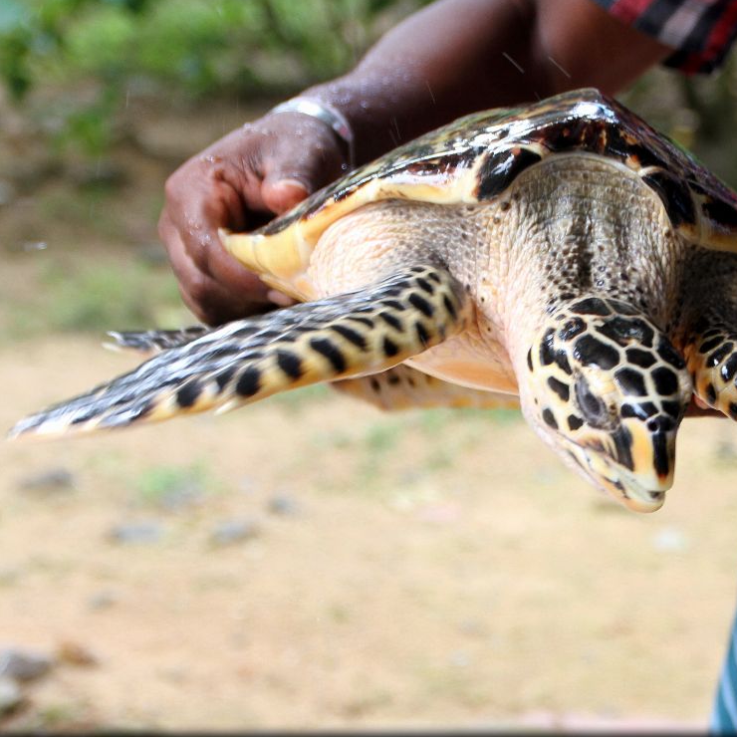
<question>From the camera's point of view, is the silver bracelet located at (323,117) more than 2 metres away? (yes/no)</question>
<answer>no</answer>
